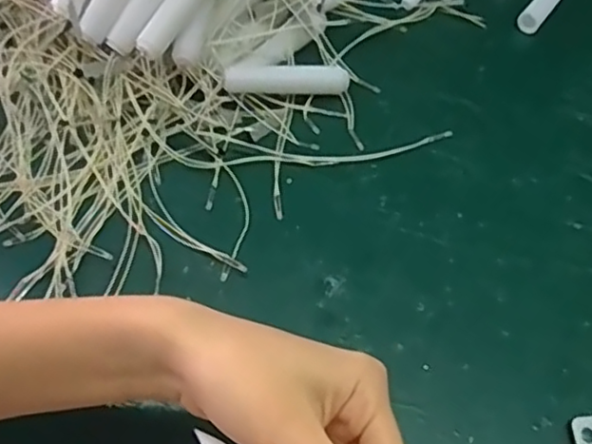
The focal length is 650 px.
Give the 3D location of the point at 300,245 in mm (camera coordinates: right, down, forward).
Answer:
(4, 17, 426)

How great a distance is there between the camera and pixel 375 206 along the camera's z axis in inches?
17.50

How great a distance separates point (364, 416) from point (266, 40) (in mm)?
324

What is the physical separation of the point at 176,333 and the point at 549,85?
14.84 inches

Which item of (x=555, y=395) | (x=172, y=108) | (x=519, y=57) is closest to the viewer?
(x=555, y=395)

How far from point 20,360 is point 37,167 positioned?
202 mm

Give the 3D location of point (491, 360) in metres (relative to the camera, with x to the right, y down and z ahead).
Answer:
(0.120, 0.085, 0.387)

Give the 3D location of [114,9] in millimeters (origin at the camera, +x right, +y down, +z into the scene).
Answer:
(-115, -134, 444)

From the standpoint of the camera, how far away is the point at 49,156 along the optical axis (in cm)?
45.4

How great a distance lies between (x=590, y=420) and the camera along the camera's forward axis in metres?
0.36

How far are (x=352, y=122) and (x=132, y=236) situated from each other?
6.88 inches

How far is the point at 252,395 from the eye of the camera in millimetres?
242

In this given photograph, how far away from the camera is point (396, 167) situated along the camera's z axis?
46.2cm

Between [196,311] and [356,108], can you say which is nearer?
[196,311]

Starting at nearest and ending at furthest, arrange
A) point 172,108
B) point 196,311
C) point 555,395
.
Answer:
1. point 196,311
2. point 555,395
3. point 172,108

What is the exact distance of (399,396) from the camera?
1.229ft

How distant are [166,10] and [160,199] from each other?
0.397 ft

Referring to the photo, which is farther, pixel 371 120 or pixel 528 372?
pixel 371 120

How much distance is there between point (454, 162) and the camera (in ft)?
1.52

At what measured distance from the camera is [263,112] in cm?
48.2

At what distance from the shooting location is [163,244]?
423 millimetres

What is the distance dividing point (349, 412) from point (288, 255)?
0.18 metres

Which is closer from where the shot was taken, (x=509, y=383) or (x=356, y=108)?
(x=509, y=383)
